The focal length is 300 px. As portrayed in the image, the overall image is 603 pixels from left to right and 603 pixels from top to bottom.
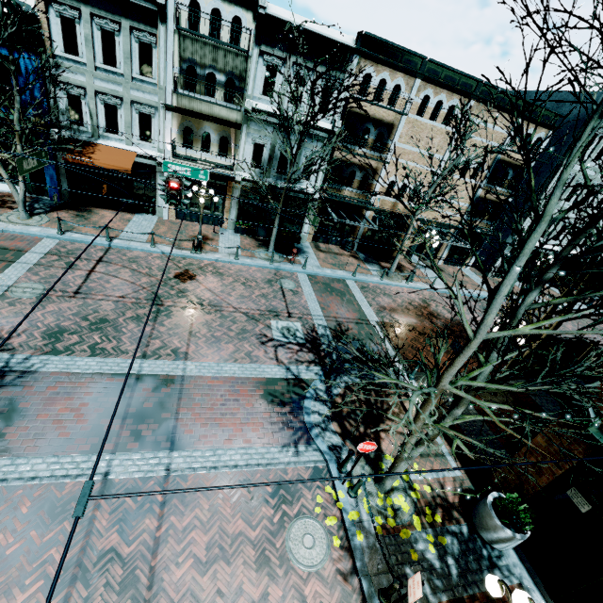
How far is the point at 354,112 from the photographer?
17.9m

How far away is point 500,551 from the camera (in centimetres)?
760

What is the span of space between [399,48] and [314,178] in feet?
26.1

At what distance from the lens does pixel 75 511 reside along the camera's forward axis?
225 centimetres

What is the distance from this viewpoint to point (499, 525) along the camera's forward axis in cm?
725

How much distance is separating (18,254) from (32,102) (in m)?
8.09

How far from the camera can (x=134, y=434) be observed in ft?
25.6

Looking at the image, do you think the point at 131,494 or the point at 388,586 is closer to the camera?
the point at 131,494

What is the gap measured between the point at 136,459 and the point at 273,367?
16.2 feet

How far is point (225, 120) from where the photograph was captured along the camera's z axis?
16.8m

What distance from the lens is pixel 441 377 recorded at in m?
5.38

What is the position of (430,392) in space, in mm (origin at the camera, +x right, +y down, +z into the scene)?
(2443, 1727, 5727)

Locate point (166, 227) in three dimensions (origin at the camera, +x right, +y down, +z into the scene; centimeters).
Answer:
(-808, -442, 1802)

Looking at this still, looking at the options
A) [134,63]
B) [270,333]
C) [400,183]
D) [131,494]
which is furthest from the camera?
[400,183]

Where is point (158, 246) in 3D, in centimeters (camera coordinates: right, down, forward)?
(-752, -291, 1589)

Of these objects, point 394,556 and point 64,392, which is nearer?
point 394,556

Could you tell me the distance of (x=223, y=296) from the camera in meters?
13.9

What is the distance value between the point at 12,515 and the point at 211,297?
29.5ft

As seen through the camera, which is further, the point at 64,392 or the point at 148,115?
the point at 148,115

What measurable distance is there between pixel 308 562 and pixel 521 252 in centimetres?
734

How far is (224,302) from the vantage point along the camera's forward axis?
13.5 meters

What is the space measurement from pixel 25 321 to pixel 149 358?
4.20m

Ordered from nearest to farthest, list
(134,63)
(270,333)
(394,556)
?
(394,556) < (270,333) < (134,63)
